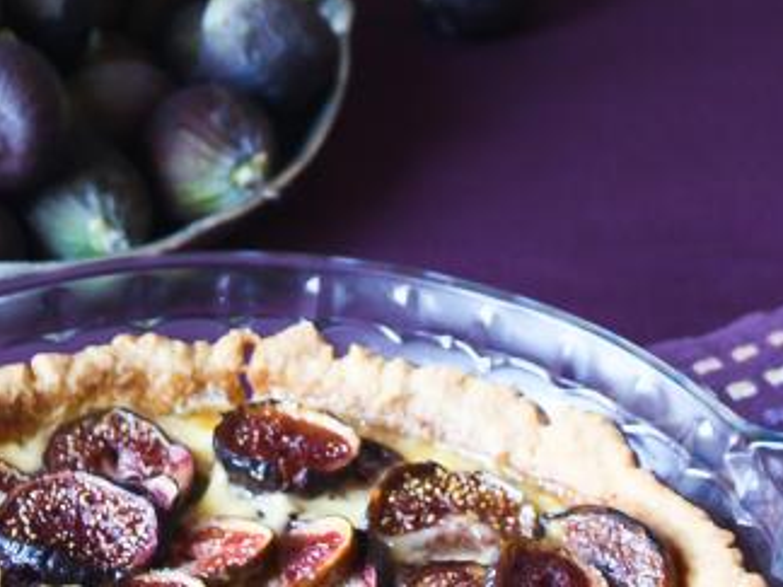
Depth estimate for point <494, 20>, please. (Unit: centimetres)
103.7cm
Depth estimate for the sliced fig on tart at pixel <445, 515>, please. (Unit: centimetres)
75.2cm
Depth estimate for the fig slice at pixel <73, 530>, please. (Unit: centimetres)
73.7cm
Depth estimate for point <416, 312>, please. (Unit: centimetres)
79.1cm
Depth estimate for point <738, 131>, please. (Unit: centimetres)
98.6cm
Depth estimate for point <484, 20>, please. (Unit: centimetres)
103.6cm
dist the fig slice at pixel <73, 530> to the sliced fig on tart at pixel <445, 515>? (Unit: centimetres)
9.0cm
Between point <416, 312> and point <738, 131>, how far is it? (Unit: centimetres)
22.9cm
